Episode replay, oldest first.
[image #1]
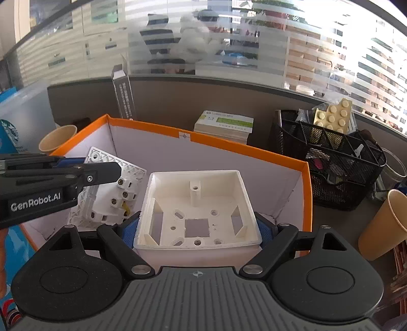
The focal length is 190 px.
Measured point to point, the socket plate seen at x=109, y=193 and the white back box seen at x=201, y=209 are 88 mm apart.
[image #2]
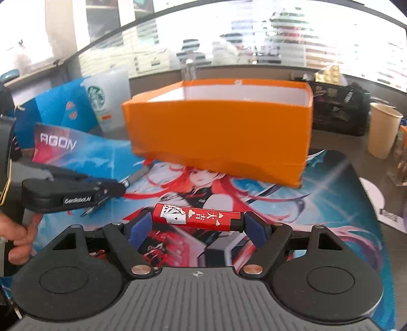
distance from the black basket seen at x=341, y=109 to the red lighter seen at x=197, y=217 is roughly 397 mm
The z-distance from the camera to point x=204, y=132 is 233 mm.
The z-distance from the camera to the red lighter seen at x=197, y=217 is 138 mm.
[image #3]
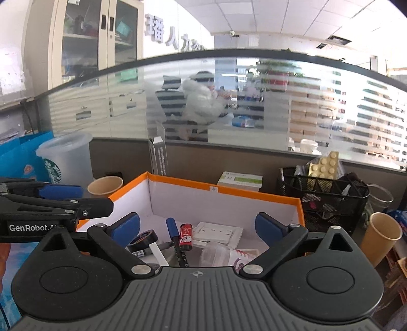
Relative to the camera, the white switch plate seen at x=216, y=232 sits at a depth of 304 mm.
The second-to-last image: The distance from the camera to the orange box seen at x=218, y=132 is 224 mm.
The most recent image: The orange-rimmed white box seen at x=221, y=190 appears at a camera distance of 307 mm.
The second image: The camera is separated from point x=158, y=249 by 170 mm.
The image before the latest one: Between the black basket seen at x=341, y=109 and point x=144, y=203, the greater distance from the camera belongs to the black basket seen at x=341, y=109.
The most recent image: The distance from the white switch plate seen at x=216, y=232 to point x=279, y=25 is 4519 mm.
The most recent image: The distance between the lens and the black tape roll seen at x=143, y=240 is 272 mm.
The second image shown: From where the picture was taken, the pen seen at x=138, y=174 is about 289 mm away.
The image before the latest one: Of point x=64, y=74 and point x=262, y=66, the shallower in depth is point x=262, y=66.
